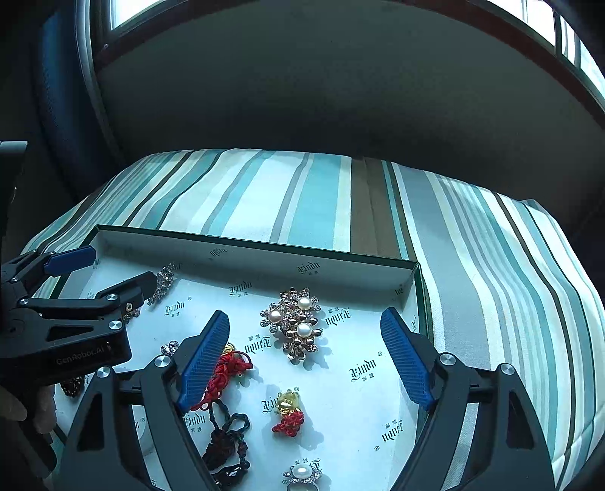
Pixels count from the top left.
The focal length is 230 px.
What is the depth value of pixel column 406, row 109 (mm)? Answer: 436 mm
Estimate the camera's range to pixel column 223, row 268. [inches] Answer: 7.2 in
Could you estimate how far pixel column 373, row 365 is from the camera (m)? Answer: 0.136 m
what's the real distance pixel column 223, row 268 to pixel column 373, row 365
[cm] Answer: 13.8 cm
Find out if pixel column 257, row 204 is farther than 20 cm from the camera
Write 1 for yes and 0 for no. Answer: 1
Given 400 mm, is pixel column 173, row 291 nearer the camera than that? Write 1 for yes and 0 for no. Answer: 1
